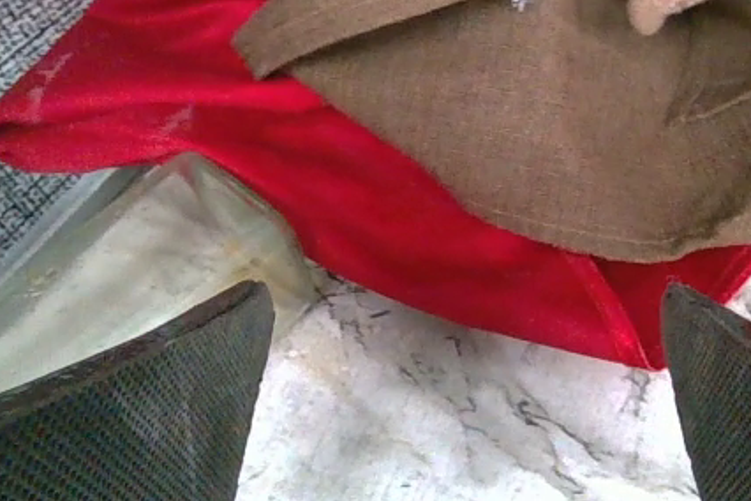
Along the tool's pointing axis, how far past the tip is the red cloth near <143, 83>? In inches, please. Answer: 5 in.
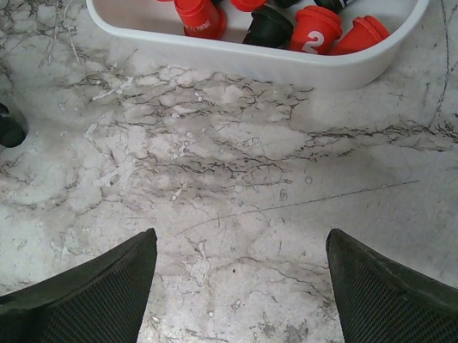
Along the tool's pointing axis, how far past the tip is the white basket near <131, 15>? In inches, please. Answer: 9 in.
